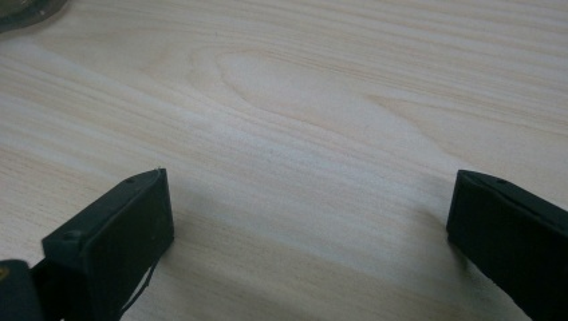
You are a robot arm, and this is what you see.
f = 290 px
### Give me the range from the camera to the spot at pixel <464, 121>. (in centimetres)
11.8

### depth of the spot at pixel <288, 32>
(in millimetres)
142

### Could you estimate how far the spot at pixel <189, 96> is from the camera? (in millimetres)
124

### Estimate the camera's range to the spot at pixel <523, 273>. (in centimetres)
6.5

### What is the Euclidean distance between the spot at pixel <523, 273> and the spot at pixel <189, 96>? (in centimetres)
12.3

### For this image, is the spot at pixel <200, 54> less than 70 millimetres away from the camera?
no

